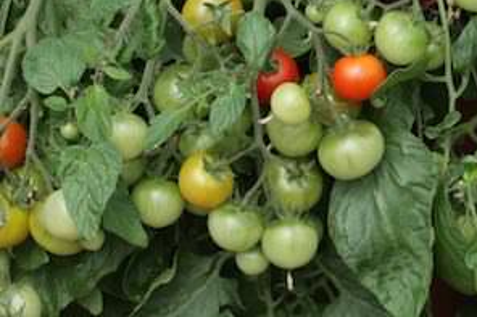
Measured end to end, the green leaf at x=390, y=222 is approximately 87 millimetres.
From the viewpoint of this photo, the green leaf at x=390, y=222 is 1065 millimetres away.
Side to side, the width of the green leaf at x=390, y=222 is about 41 millimetres.
